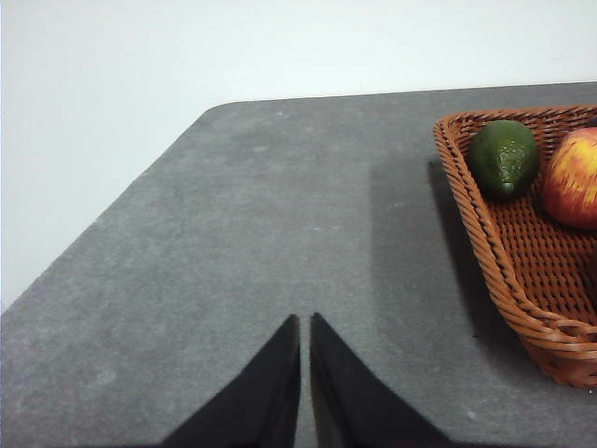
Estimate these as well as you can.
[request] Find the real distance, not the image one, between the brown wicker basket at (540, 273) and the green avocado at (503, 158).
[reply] 4.0 inches.
